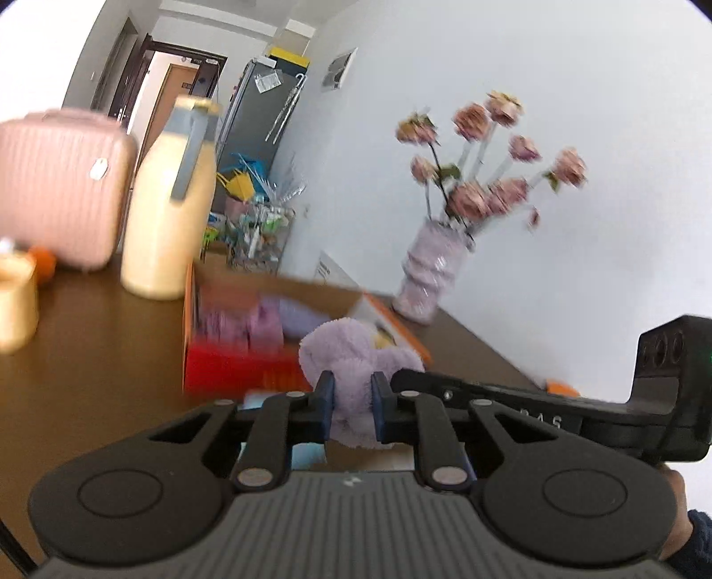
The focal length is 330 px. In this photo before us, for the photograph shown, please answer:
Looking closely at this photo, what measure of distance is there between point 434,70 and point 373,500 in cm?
154.5

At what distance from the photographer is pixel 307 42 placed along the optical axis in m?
2.889

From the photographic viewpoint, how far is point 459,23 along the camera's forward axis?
40.98 inches

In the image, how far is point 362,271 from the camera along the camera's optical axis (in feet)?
4.745

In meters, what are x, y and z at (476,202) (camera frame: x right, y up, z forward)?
(0.224, 0.172, 0.561)

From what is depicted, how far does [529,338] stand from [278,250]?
6.011 feet

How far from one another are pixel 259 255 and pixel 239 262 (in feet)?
0.563

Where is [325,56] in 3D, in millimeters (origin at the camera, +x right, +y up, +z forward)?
(-243, 2082, 2328)

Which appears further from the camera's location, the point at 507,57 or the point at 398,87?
the point at 398,87

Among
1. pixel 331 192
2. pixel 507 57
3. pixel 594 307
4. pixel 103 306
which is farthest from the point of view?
pixel 331 192

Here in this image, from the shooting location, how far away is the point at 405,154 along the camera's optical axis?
1.285 meters

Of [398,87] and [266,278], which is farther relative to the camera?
[398,87]

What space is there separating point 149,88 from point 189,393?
16.572ft

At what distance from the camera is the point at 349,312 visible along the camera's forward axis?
0.637m

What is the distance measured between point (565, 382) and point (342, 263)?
1149 mm

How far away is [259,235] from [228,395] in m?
1.938

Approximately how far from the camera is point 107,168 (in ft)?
1.228

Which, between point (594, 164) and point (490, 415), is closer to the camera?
point (490, 415)

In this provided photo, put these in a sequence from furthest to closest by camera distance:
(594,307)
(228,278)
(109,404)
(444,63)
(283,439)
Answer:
(444,63), (594,307), (228,278), (109,404), (283,439)

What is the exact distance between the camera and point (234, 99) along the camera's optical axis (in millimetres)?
2492

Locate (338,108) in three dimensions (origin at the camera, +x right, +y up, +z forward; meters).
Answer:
(-0.095, 1.217, 1.899)

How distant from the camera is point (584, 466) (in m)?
0.051

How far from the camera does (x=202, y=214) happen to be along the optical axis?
18.59 inches
